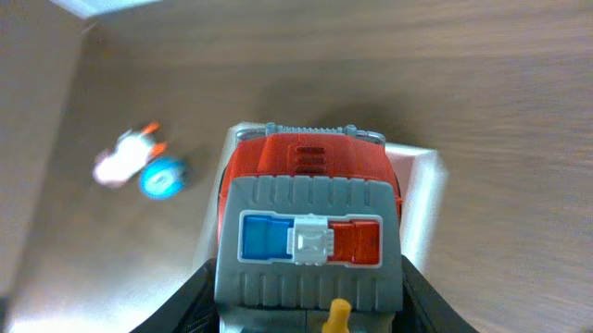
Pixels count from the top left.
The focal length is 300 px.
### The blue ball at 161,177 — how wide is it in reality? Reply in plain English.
I'd estimate 2.4 inches.

